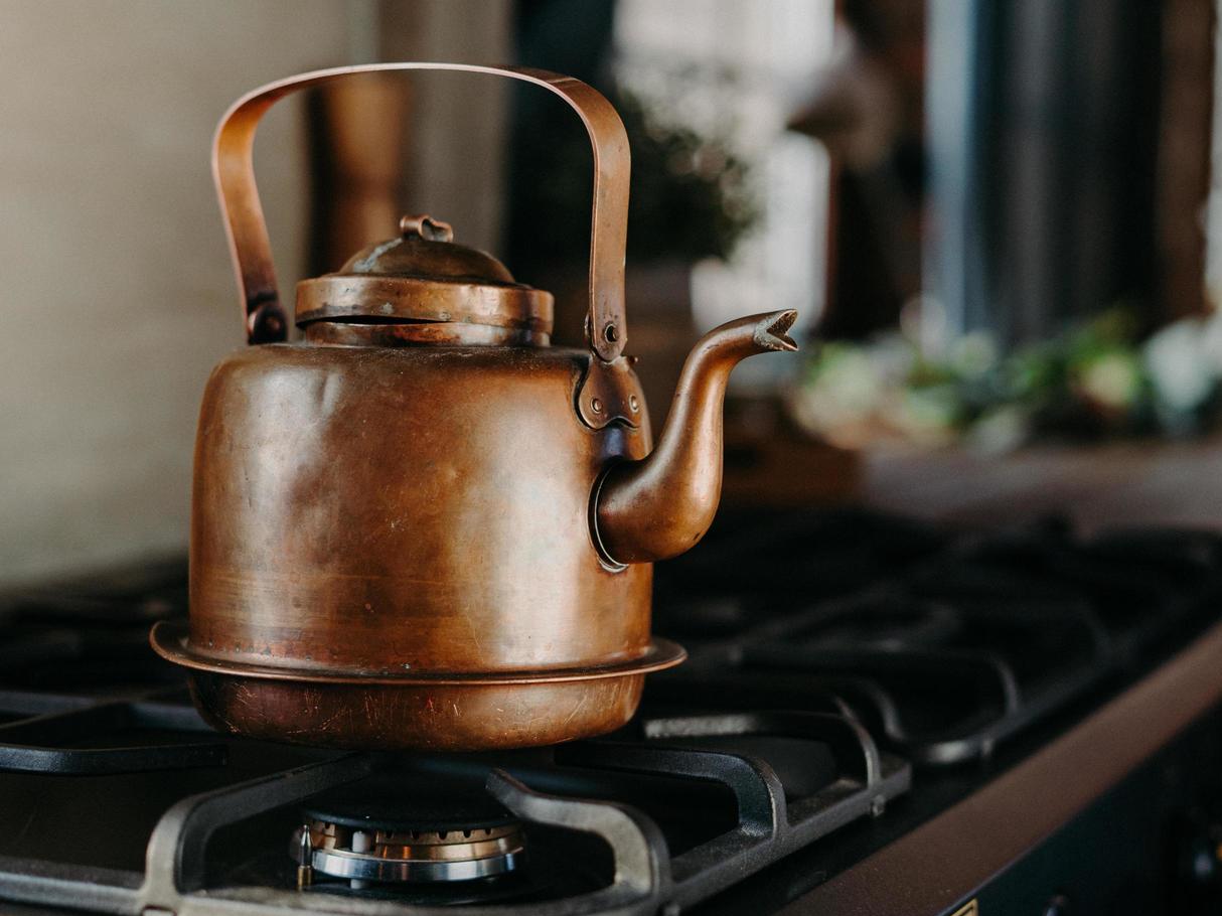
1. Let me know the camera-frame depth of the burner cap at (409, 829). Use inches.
34.4 in.
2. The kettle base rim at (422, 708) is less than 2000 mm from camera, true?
Yes.
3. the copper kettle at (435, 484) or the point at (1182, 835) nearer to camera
The copper kettle at (435, 484).
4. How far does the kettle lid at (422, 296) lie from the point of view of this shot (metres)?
0.926 m.
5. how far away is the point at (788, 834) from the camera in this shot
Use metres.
0.934 m.
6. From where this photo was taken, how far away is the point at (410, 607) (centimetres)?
89.5 cm.
